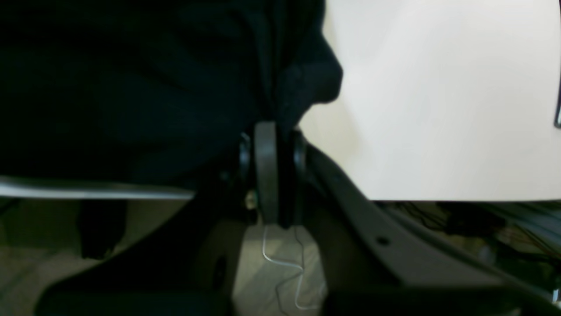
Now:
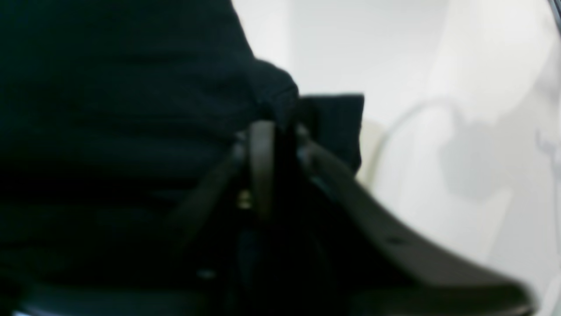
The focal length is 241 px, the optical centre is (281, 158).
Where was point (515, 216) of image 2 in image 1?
[472, 61]
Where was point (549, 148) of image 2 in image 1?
[519, 13]
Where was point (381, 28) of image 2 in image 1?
out of view
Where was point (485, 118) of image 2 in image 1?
out of view
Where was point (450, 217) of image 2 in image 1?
[427, 47]
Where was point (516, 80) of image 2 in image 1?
out of view
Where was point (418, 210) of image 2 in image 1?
[406, 33]
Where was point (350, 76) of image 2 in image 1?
out of view
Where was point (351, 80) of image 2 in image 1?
out of view
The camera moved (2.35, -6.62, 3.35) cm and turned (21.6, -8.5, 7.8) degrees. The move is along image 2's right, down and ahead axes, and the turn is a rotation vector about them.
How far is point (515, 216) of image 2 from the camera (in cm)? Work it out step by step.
Same point in image 1: (472, 61)
Lens distortion: small
Without the rotation = (472, 61) rotated by (-21.6, 8.5, -7.8) degrees = (504, 123)
Disparity in y = 123 - 216 = -93 px
Pixels from centre = 123 - 158 = -35 px
Depth = (focal length * move down - pixels from centre * move ahead) / disparity = (241 * (-6.62) - (-35) * 3.35) / (-93) = (-1595.42 - (-117.25)) / (-93) = -1478.17 / (-93) = 15.9 cm
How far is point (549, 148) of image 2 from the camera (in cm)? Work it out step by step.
Same point in image 1: (519, 13)
Lens distortion: too large to triangulate
Estimated depth: about 16.8 cm
